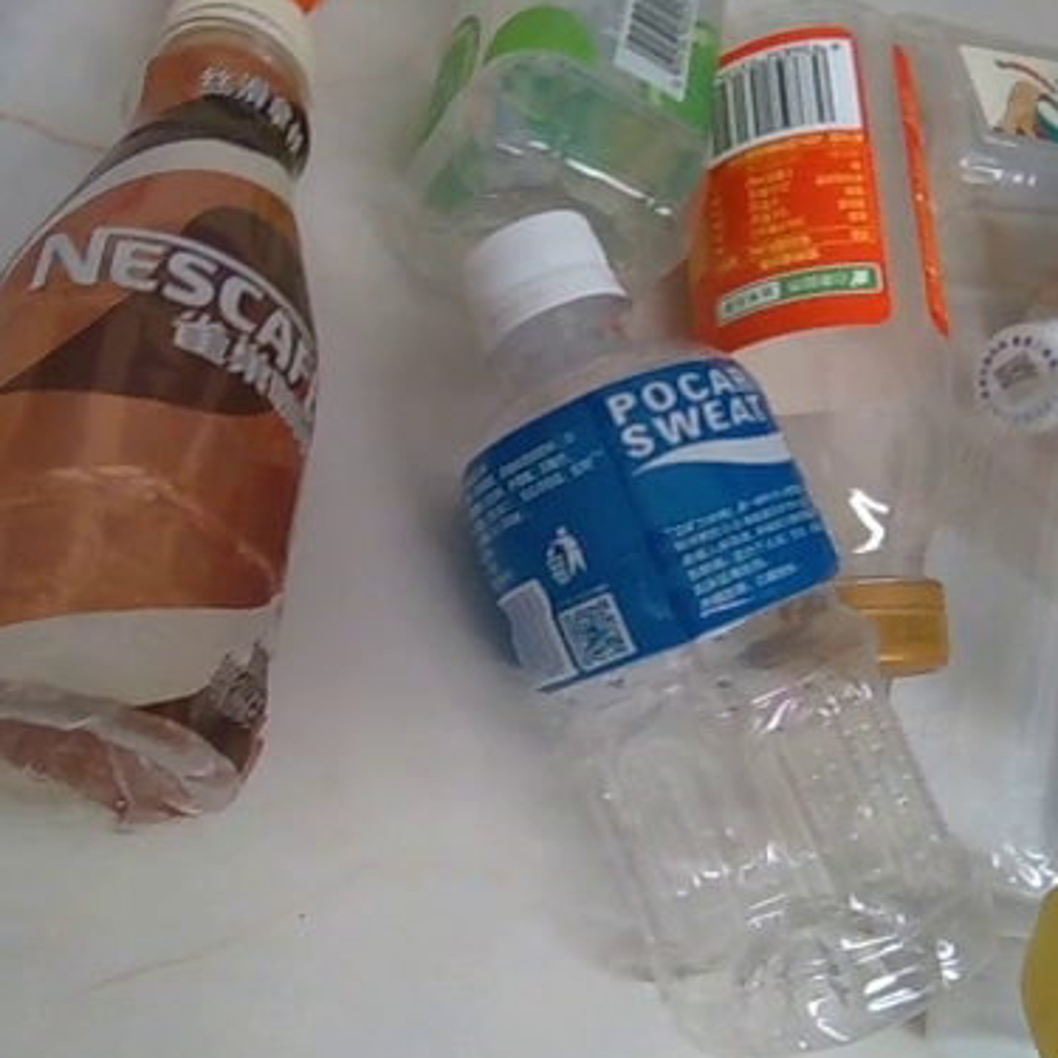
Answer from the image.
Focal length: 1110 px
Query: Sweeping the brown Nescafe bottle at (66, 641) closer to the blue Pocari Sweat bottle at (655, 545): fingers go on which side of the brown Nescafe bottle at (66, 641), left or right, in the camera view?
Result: Left
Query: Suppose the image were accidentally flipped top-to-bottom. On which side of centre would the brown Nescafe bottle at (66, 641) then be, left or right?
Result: Left
